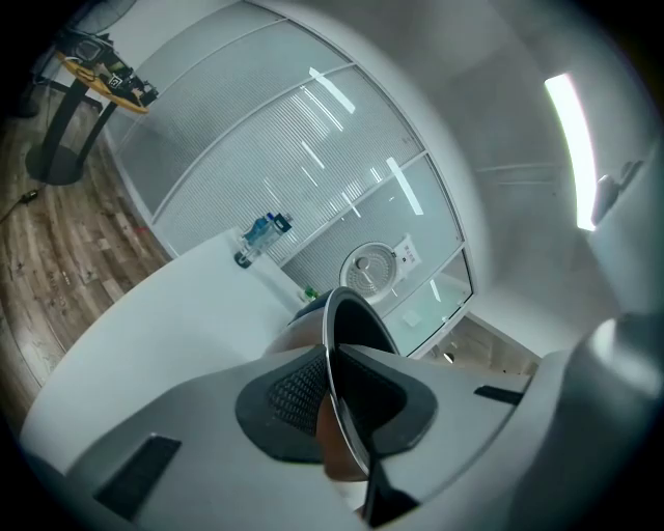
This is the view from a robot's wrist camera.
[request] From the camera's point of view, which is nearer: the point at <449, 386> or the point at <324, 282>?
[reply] That would be the point at <449, 386>.
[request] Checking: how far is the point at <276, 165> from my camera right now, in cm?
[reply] About 101.4 cm from the camera.
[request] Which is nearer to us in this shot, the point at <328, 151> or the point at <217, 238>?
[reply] The point at <217, 238> is in front.
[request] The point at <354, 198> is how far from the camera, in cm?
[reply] Roughly 118.6 cm from the viewpoint.
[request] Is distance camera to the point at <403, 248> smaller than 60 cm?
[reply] Nope
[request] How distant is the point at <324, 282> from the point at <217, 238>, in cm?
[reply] About 94.6 cm apart.
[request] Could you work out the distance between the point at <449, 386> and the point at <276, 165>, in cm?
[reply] 134.2 cm
